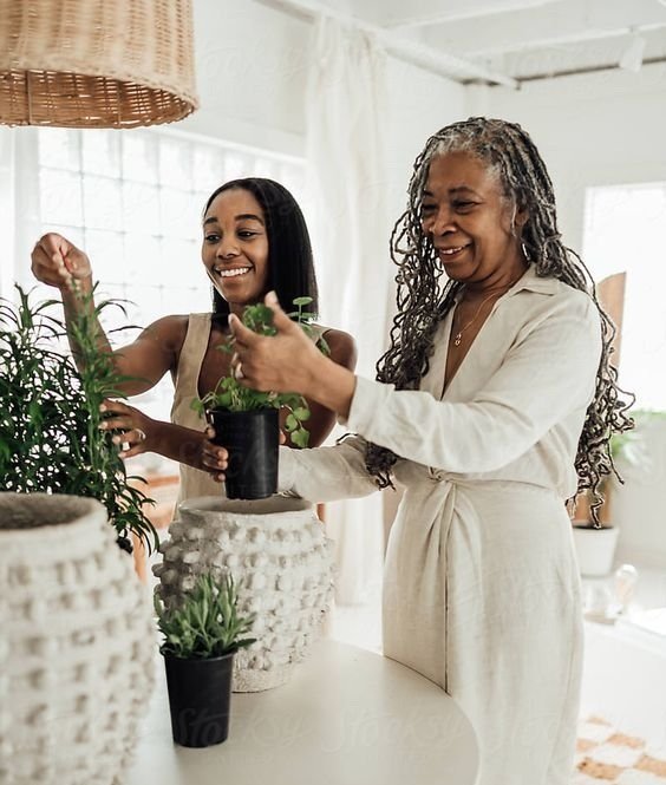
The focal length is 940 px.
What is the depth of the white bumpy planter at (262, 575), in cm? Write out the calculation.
Endpoints: (243, 501), (243, 692)
Real size ~ 21.9 cm
Size in the image = 692 - 501 = 191 px
Distance from the camera = focal length * real size / size in the image = 940 * 21.9 / 191 = 107.8 cm
